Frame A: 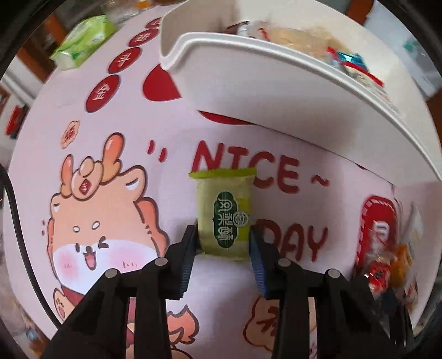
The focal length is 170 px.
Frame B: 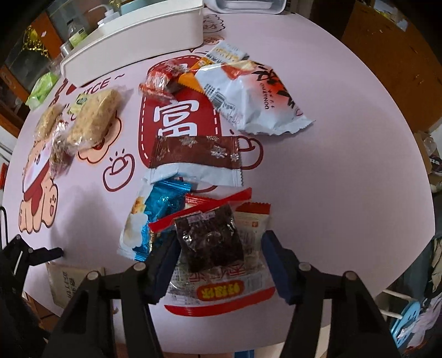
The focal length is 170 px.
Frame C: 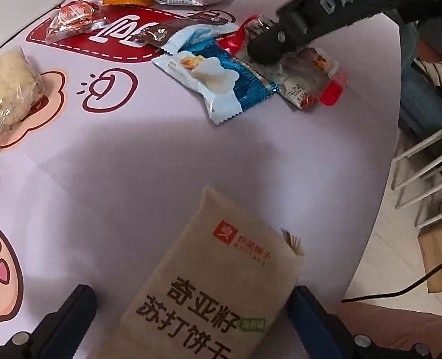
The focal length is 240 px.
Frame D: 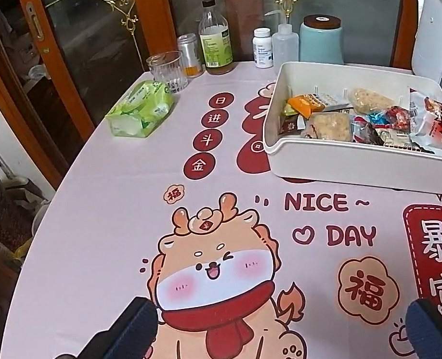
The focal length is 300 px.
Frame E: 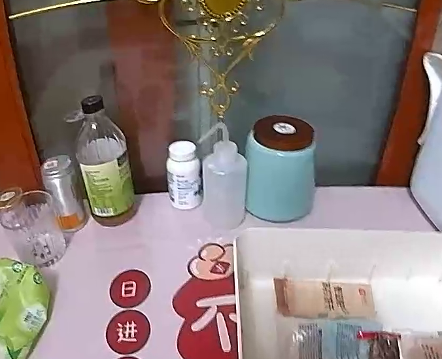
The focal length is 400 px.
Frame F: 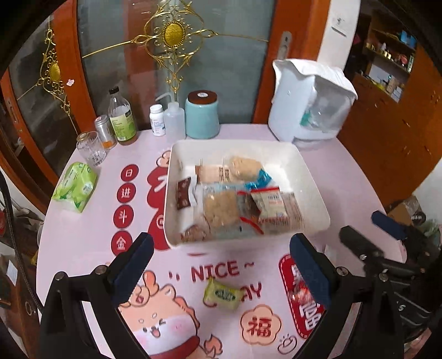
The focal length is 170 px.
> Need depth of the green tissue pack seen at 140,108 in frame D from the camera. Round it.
62 cm or so.
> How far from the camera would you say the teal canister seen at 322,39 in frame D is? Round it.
60 cm from the camera.
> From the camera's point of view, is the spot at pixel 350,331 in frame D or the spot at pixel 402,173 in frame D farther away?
My answer is the spot at pixel 402,173 in frame D.
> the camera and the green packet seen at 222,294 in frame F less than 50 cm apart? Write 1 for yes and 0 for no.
1
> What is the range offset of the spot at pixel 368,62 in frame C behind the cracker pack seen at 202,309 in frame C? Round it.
Roughly 12 cm.
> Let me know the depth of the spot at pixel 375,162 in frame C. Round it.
About 16 cm.
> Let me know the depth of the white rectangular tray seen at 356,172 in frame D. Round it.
I'd estimate 40 cm.
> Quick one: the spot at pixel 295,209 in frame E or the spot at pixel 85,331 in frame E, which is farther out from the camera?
The spot at pixel 295,209 in frame E is more distant.
